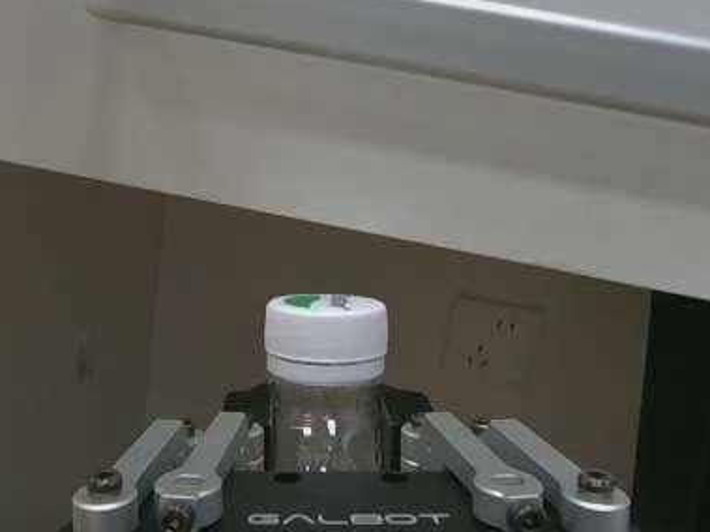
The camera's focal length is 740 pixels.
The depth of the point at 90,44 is 21 cm.
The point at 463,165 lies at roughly 22 cm from the camera.
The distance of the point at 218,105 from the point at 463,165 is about 8 cm.
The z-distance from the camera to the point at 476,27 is 20 cm.
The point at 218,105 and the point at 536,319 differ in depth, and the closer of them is the point at 218,105.
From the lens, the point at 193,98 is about 22 cm away.
